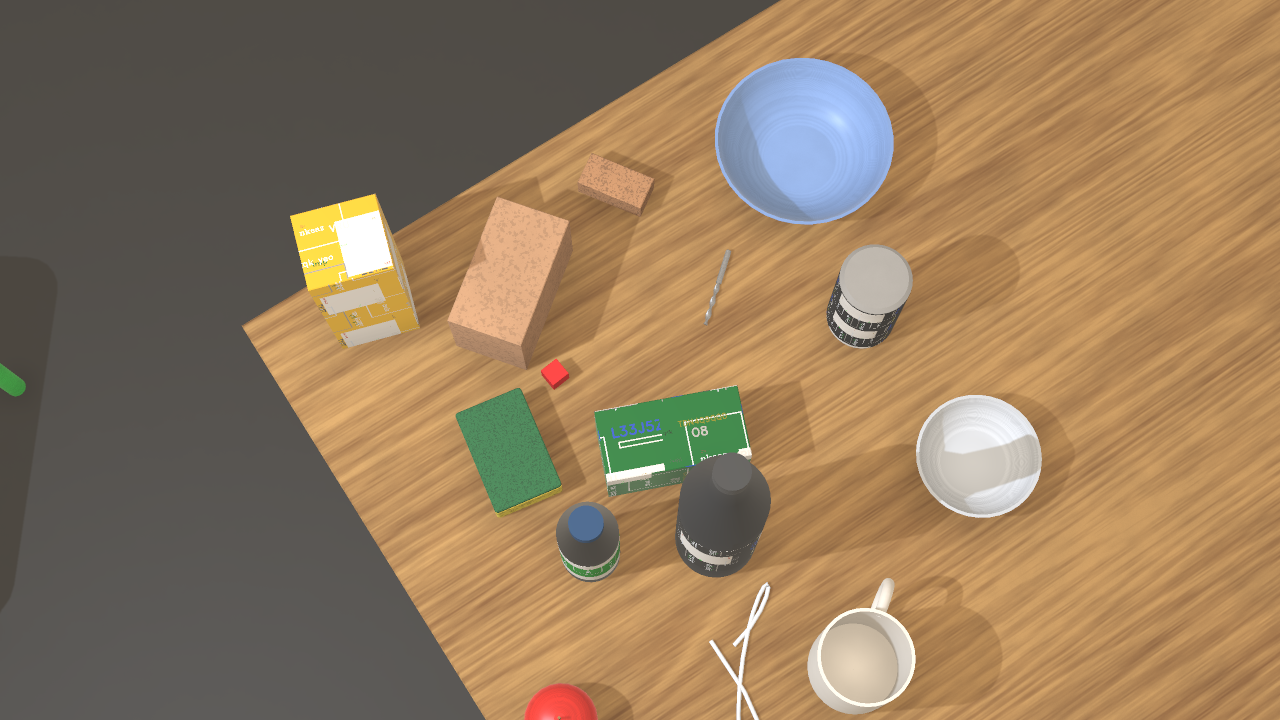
Calculate the distance from the box @ (668, 438) to the bottle @ (721, 514). Give it in m. Reply in plain English.
Around 0.19 m, point to point.
Estimate the camera's range to the box @ (668, 438). Give it in m. Reply in plain English.
That's 1.59 m.
the depth at the bottle @ (721, 514), in m? Reply in plain English.
1.41 m.
Depth to the point at (643, 581), please. Give it in m. Reply in plain English.
About 1.62 m.
Find the real distance, not the image one, between the point at (991, 447) and the sponge @ (509, 452). Give it in m. Reply in plain English.
Close to 0.45 m.
Compute the depth of the sponge @ (509, 452) in camera coordinates. Give it in m. Reply in plain English.
I'd estimate 1.62 m.
am i right that the point at (647, 439) is further from camera than the point at (517, 83)
no
Which is the closer of the two, the point at (991, 447) or the point at (474, 173)? Reply in plain English.
The point at (991, 447) is nearer the lens.
